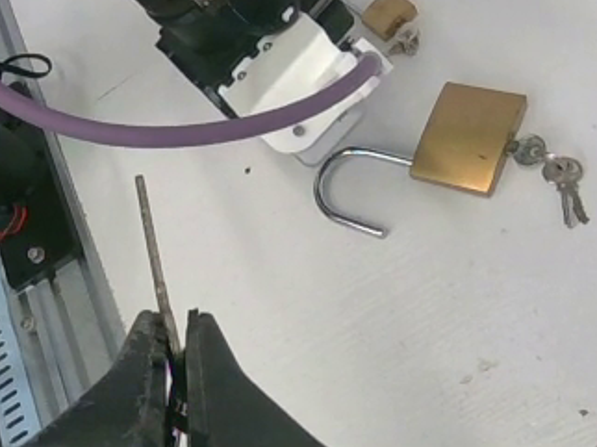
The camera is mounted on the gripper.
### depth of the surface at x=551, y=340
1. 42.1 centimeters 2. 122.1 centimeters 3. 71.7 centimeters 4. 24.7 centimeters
1

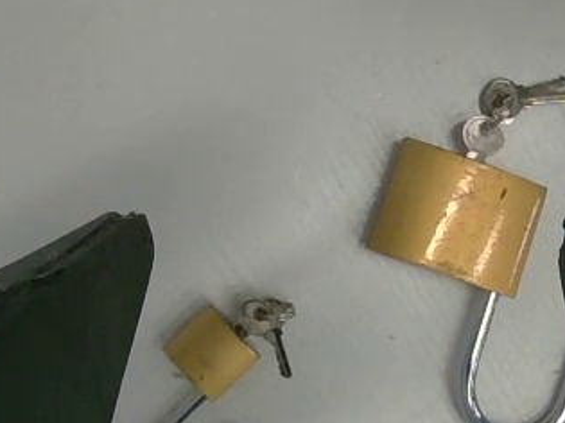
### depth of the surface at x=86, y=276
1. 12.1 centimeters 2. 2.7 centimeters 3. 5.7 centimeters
1

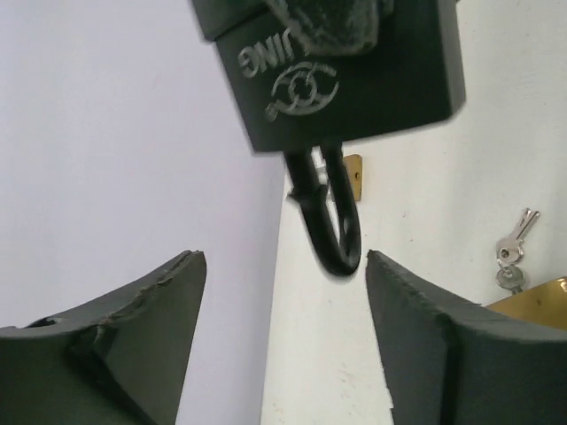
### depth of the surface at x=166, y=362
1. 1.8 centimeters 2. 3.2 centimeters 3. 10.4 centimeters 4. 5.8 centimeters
3

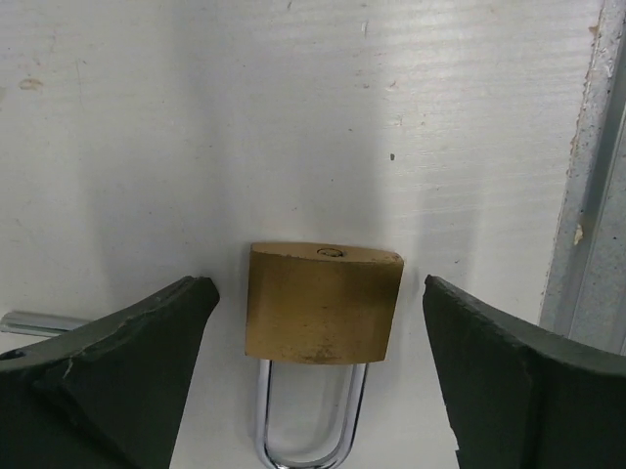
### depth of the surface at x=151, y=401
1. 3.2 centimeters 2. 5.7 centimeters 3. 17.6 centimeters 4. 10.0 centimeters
4

